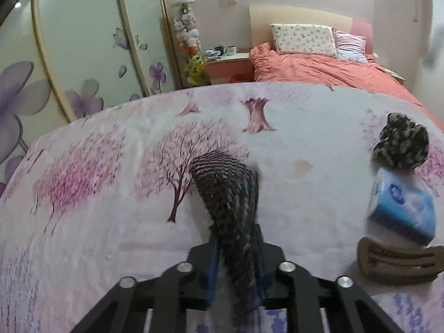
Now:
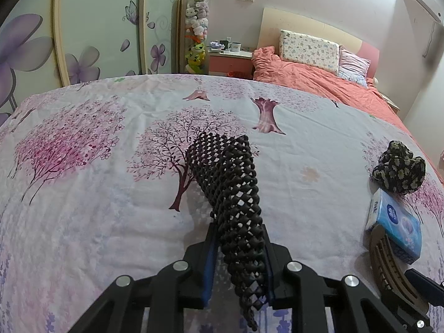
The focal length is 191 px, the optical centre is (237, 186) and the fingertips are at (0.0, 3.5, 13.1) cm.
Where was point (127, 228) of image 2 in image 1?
[132, 243]
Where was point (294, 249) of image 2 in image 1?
[288, 245]
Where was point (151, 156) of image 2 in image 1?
[149, 176]
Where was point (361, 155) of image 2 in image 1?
[361, 135]
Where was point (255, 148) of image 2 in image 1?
[245, 150]
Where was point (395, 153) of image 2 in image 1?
[395, 126]
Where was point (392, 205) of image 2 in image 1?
[396, 184]
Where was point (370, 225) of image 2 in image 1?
[372, 209]
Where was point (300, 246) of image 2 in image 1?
[294, 242]
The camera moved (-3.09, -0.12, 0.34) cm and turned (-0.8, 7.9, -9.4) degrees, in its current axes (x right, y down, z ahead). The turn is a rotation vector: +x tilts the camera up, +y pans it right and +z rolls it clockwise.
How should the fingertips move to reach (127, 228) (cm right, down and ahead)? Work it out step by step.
Match in image 1: (132, 243)
Lens distortion: too large to triangulate
Depth by eye ≈ 12.0 cm
Right of the camera ≈ -8.1 cm
Down from the camera ≈ 3.0 cm
From the fingertips = (right, down, depth) − fingertips = (-8.1, 3.0, 12.0) − (0.0, 3.5, 13.1) = (-8.1, -0.5, -1.1) cm
Between the fingers? no
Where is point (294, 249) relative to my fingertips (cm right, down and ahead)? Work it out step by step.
Match in image 1: (288, 245)
Lens distortion: small
Corrected for the turn = (288, 245) rotated by (0.8, -7.9, 9.4) degrees = (251, 246)
Shift in x = 251 − 294 = -43 px
Pixels from centre = 251 − 237 = 14 px
Depth = (focal length × move right − pixels from centre × move ahead) ÷ shift = (191 × (-3.09) − 14 × 0.34) ÷ (-43) = (-590.19 − 4.76) ÷ (-43) = -594.95 ÷ (-43) = 13.8 cm
Right of the camera ≈ 4.4 cm
Down from the camera ≈ 4.9 cm
From the fingertips = (right, down, depth) − fingertips = (4.4, 4.9, 13.8) − (0.0, 3.5, 13.1) = (4.4, 1.4, 0.7) cm
Between the fingers? maybe
